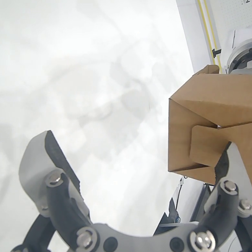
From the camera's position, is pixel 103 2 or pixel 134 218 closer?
pixel 103 2

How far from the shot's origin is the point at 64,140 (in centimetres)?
25.7

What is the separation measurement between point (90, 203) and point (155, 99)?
0.30 meters

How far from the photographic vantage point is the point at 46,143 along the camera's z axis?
0.10 m

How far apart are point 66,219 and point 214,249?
5.9 centimetres

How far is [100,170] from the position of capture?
30.0cm

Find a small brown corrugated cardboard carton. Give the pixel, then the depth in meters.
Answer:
[233, 111], 0.097 meters

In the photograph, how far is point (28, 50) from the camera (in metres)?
0.23

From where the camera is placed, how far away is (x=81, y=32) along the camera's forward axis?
28.5 centimetres

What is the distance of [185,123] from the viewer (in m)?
0.12

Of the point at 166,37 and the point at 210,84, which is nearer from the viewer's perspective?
the point at 210,84

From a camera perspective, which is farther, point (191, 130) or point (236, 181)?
point (191, 130)

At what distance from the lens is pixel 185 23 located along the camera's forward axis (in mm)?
1918

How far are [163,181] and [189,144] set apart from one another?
0.35 m

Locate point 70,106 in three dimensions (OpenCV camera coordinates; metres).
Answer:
(-0.090, -0.032, 0.267)

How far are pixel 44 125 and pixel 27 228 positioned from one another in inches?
5.60

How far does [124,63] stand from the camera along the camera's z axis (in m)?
0.35

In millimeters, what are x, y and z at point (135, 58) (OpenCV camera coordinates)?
(24, -162, 380)
